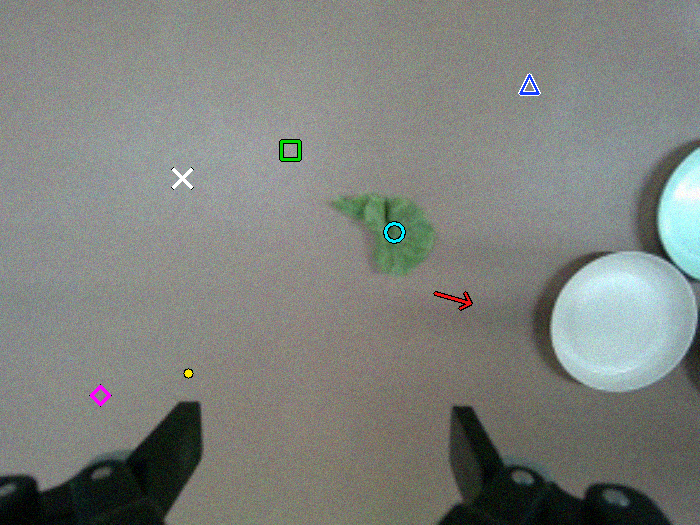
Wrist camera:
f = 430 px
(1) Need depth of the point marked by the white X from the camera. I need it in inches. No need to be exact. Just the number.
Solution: 23
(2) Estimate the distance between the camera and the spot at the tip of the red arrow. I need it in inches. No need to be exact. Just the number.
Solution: 24
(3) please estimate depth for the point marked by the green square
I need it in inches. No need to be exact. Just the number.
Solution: 23
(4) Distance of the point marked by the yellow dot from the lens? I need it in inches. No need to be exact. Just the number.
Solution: 25
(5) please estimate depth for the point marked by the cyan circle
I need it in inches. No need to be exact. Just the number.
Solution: 23
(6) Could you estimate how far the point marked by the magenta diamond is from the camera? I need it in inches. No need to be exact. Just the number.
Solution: 25
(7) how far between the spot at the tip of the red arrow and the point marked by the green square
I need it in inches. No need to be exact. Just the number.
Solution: 13
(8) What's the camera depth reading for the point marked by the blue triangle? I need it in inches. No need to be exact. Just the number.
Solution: 22
